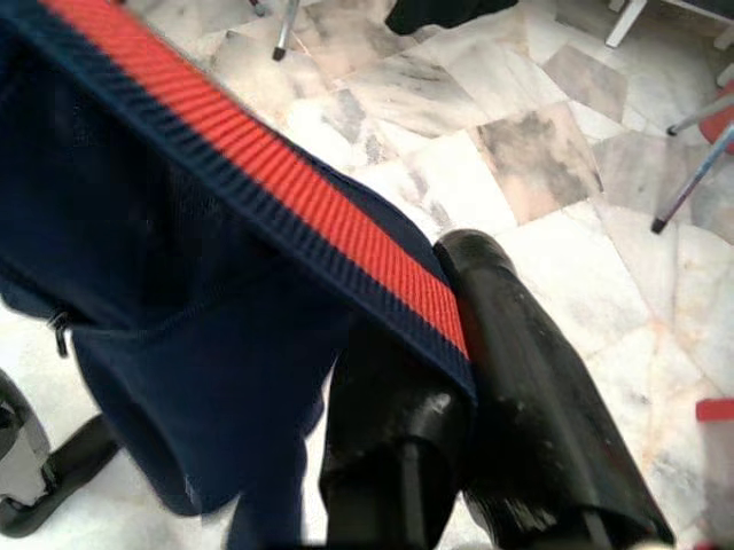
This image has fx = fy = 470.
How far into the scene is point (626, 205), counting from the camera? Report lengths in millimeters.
Close to 1126 mm.
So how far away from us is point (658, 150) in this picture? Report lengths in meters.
That's 1.249 m.
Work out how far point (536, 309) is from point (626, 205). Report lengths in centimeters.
roughly 123.0 cm
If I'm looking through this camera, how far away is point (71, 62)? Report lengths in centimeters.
About 6.5 cm.
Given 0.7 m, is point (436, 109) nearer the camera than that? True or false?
false
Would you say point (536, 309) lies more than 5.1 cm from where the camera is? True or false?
true
